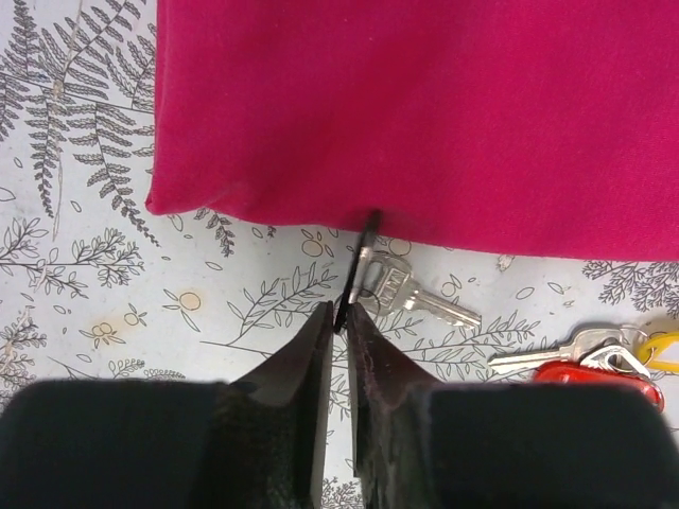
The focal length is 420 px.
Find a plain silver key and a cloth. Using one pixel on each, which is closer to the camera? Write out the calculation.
Plain silver key: pixel (590, 338), depth ~ 16.6 cm
Cloth: pixel (510, 127), depth ~ 13.3 cm
Compare the depths: 13.3 < 16.6
Closer to the camera: cloth
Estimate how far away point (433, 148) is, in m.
0.136
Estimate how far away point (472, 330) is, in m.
0.169
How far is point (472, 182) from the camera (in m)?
0.140
